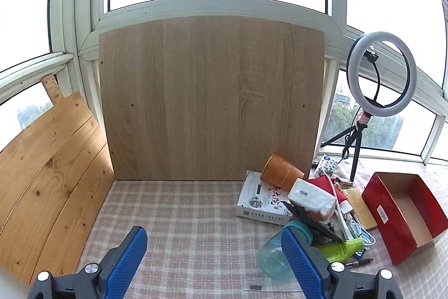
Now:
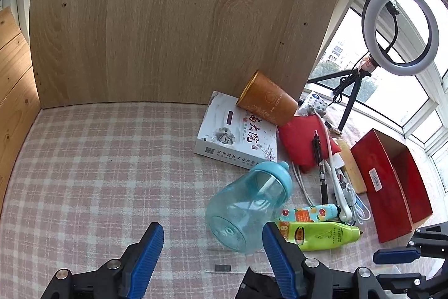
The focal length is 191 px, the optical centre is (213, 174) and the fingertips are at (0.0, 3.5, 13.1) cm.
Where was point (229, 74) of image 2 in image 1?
[256, 154]
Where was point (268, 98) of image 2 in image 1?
[278, 174]
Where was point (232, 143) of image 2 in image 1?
[260, 207]
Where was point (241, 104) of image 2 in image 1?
[263, 179]
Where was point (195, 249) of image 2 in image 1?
[237, 275]
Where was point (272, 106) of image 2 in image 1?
[282, 179]
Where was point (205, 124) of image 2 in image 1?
[242, 195]
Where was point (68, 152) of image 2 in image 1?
[145, 213]
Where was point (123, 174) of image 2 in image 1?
[188, 230]
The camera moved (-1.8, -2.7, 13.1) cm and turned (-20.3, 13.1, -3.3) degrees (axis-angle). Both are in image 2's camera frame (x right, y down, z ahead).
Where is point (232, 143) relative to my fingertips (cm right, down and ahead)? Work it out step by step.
In image 1: (260, 207)
Lens distortion: too large to triangulate
Depth ≈ 26.1 cm
Right of the camera = (x - centre x) × depth / focal length = (232 - 213) × 26.1 / 191 = 2.6 cm
Down from the camera = (y - centre y) × depth / focal length = (143 - 174) × 26.1 / 191 = -4.2 cm
From the fingertips = (right, down, depth) - fingertips = (2.6, -4.2, 26.1) - (0.0, 3.5, 13.1) = (2.6, -7.7, 13.0) cm
Would closing now pinch that exact spot? no
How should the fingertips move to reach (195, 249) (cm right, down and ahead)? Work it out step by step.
In image 1: (237, 275)
Lens distortion: too large to triangulate
Depth ≈ 21.6 cm
Right of the camera ≈ -2.2 cm
Down from the camera ≈ 8.9 cm
From the fingertips = (right, down, depth) - fingertips = (-2.2, 8.9, 21.6) - (0.0, 3.5, 13.1) = (-2.2, 5.4, 8.5) cm
Would closing now pinch that exact spot? no
